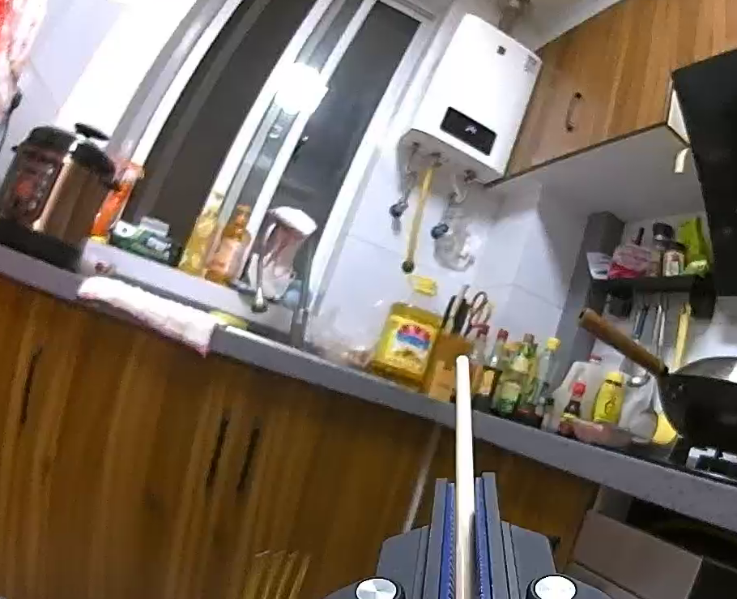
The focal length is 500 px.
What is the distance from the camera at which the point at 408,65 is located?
1.836m

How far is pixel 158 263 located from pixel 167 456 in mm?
701

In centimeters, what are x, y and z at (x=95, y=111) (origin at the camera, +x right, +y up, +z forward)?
(-79.5, 55.0, 120.5)

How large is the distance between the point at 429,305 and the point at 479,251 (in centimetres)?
31.1

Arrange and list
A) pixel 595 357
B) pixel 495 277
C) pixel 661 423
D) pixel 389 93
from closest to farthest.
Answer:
pixel 661 423 < pixel 595 357 < pixel 495 277 < pixel 389 93

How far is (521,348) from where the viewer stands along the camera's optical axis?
138.4 cm

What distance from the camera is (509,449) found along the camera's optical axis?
0.744m

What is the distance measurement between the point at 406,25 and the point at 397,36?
0.242 feet

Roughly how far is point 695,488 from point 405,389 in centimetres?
64.0

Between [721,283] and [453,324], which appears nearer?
[721,283]

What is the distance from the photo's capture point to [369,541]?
97.7 centimetres

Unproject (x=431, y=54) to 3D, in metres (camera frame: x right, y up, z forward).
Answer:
(0.189, 0.906, 1.679)

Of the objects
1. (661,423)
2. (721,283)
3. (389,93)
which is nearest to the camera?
(721,283)

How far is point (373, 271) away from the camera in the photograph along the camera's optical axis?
5.219 ft

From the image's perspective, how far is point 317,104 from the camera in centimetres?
172.3

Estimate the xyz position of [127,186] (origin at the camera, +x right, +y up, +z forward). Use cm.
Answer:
(-78.3, 37.7, 145.1)

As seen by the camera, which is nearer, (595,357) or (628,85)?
(628,85)

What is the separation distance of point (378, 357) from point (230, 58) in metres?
1.190

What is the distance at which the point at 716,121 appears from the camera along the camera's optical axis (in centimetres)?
87.5

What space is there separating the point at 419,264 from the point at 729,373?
1101 mm

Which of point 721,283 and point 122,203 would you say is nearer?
point 721,283

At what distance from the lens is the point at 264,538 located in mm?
906

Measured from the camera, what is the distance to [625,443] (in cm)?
105.3
